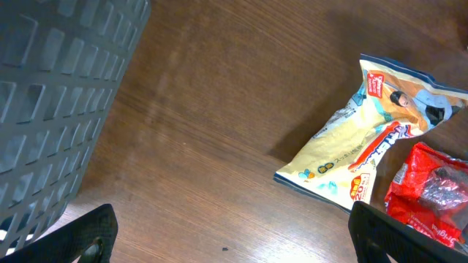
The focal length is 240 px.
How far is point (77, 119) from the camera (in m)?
0.216
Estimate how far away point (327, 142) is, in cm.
29.9
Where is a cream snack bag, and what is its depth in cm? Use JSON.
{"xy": [400, 104], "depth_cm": 23.6}
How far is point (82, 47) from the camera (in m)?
0.175
